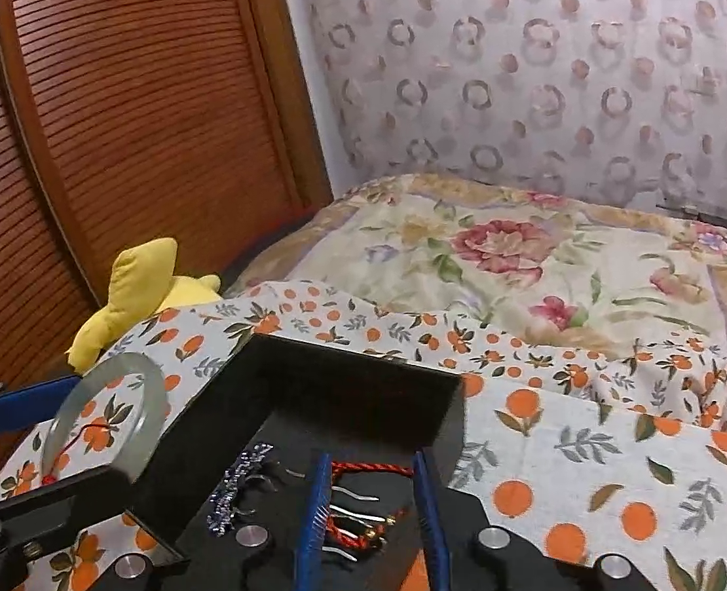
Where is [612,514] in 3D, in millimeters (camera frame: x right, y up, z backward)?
(124, -103, -150)

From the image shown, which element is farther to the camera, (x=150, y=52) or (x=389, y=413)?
(x=150, y=52)

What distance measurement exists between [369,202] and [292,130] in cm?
37.5

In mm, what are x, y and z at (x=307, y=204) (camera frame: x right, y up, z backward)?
(-189, 314, -1347)

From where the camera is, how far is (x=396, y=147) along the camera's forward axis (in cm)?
204.9

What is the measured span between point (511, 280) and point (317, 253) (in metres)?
0.456

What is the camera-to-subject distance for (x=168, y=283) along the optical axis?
0.587 m

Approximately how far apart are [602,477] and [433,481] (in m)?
0.137

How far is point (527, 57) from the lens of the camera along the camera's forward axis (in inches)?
58.35

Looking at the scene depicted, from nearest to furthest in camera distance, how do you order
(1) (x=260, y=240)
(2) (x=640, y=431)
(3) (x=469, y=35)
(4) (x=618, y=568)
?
1. (4) (x=618, y=568)
2. (2) (x=640, y=431)
3. (1) (x=260, y=240)
4. (3) (x=469, y=35)

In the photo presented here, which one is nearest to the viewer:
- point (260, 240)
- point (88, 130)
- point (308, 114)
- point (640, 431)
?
point (640, 431)

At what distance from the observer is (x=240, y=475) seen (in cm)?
19.8

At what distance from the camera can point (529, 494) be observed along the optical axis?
17.2 cm

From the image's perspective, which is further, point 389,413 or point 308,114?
point 308,114

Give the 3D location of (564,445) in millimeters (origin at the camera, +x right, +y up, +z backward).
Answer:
(111, -79, -191)

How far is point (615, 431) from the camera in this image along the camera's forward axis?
7.43 inches

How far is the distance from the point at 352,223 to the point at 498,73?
1.159 metres

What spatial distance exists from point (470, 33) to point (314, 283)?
1.571m

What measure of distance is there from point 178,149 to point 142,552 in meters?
0.929

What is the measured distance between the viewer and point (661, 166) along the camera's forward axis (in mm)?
1414

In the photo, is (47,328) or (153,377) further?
(47,328)

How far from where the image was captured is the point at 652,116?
4.330 feet

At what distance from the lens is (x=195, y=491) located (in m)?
0.192
